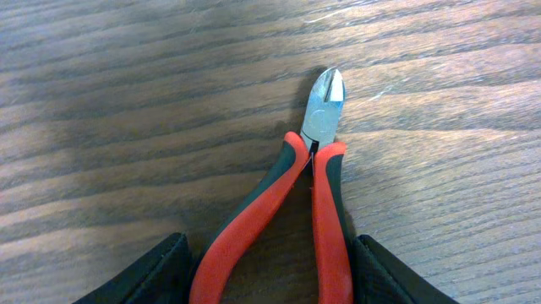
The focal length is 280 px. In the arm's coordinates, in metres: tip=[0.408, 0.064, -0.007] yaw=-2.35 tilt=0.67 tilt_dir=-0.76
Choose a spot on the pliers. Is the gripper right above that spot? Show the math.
Pliers: at (307, 147)
Spot straight below the gripper: (270, 247)
Error right in the picture ≈ 0.013 m
Error up in the picture ≈ 0.035 m
Picture right, in the arm's axes = (cos(yaw), sin(yaw)) = (cos(-2.35), sin(-2.35)) = (-0.703, -0.711)
Picture up, in the arm's axes = (-sin(yaw), cos(yaw)) = (0.711, -0.703)
Move = error right · picture right + error up · picture up = 0.013 · (-0.703, -0.711) + 0.035 · (0.711, -0.703) = (0.016, -0.034) m
New position = tip + move = (0.408, 0.064) + (0.016, -0.034) = (0.424, 0.030) m
Length of the move = √(0.016² + (-0.034)²) = 0.038 m
Lined up (within 0.02 m)? 0.038 ≥ 0.02, so no
